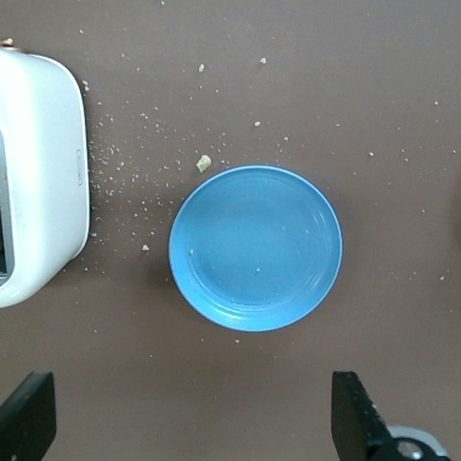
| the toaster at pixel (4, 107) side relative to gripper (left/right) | left |
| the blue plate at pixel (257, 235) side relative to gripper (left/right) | right |
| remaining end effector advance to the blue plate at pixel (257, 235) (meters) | 0.39 |
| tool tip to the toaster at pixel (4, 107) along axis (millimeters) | 210 |
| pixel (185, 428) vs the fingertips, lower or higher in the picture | lower |
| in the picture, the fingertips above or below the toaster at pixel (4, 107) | below |
